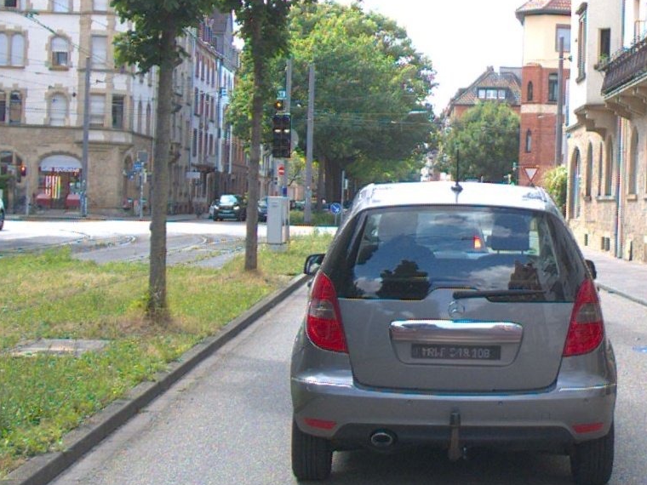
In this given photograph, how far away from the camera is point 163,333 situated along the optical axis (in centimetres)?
1425

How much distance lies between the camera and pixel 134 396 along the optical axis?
1013 cm

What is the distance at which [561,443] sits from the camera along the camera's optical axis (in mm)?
7272

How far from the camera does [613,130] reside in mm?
43095

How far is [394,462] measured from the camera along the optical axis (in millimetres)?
7844

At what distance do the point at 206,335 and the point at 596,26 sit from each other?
102 ft

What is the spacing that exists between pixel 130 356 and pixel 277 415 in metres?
2.56

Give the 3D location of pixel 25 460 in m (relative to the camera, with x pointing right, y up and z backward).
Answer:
(-1.60, -1.12, -7.67)

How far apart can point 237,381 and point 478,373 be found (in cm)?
486

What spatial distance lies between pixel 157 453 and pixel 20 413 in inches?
33.1

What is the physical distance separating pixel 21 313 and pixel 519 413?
10.5 meters

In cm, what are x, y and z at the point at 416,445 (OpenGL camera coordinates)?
(49, -101, -722)

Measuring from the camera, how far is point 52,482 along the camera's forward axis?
745 cm

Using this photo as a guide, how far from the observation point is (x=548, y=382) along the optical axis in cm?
697

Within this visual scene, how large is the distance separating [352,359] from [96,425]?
2420 millimetres

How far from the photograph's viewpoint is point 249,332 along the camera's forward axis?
52.5ft

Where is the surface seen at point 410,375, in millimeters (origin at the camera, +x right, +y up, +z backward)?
(444, -645, -7013)

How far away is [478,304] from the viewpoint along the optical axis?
6988 mm
